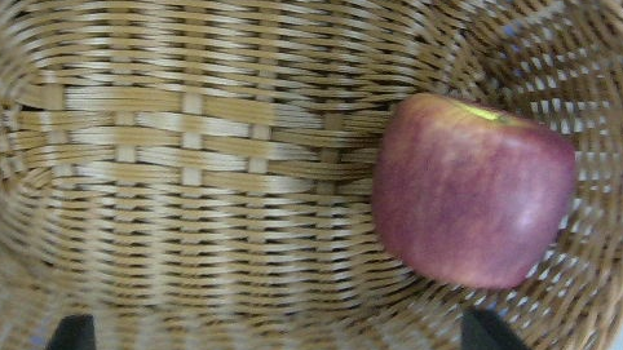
**How should I move — left/right, up/down — so the gripper aims at the maroon apple?**
7.7 centimeters right, 2.5 centimeters up.

**how far is the maroon apple in front of gripper along the direction its pointing**
About 6.1 centimeters.

